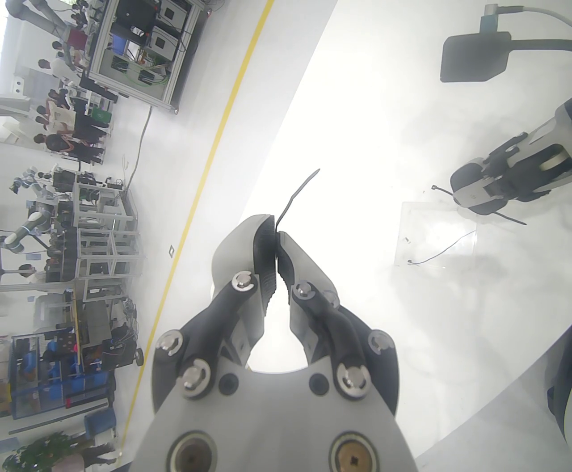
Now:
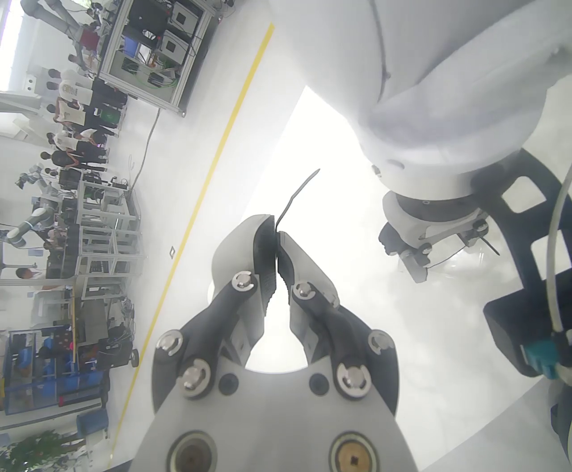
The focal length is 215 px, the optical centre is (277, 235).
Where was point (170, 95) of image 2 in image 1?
[162, 92]
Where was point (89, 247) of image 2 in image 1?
[87, 249]
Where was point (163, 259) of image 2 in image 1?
[163, 258]
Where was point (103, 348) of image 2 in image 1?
[108, 349]
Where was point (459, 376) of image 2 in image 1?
[455, 363]
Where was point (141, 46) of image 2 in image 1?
[129, 43]
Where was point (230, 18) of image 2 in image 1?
[219, 11]
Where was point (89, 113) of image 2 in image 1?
[79, 113]
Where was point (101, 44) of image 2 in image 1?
[89, 43]
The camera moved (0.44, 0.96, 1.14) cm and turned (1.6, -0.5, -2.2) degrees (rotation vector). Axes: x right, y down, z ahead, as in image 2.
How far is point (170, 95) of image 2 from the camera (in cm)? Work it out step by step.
In image 1: (162, 92)
Lens distortion: too large to triangulate
Estimated depth ≈ 256.6 cm
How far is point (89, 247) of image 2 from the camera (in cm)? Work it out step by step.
In image 1: (87, 249)
Lens distortion: too large to triangulate
Estimated depth ≈ 293.1 cm
